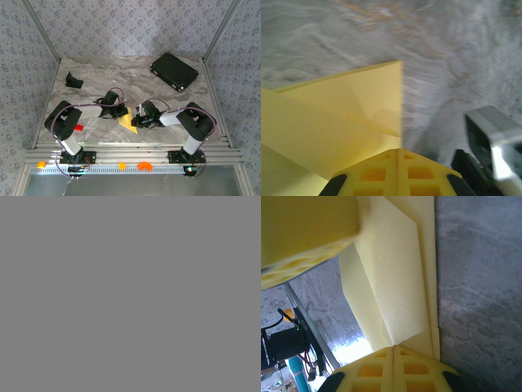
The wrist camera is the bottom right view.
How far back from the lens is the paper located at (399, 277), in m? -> Approx. 0.074 metres.
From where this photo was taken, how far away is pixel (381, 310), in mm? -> Approx. 93 millimetres.
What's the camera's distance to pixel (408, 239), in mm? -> Approx. 65 millimetres.
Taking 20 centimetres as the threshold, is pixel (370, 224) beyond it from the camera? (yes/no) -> No.
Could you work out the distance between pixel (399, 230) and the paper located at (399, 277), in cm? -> Approx. 2.1 centimetres.
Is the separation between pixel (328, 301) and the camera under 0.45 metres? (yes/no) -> Yes.
